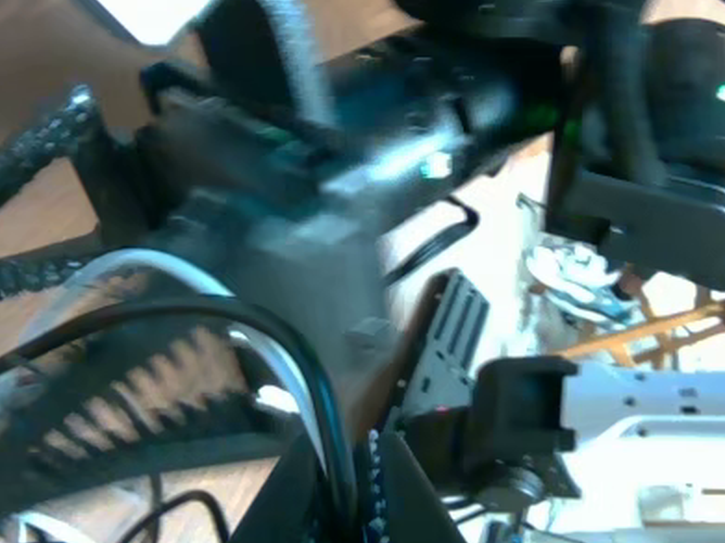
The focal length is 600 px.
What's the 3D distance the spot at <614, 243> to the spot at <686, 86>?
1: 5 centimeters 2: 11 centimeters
1

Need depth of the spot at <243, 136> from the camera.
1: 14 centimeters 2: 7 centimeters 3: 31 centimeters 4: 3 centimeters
1

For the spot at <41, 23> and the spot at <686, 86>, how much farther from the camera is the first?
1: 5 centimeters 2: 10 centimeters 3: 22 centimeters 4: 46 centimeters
3

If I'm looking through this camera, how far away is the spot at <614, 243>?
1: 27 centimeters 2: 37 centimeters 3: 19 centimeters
3

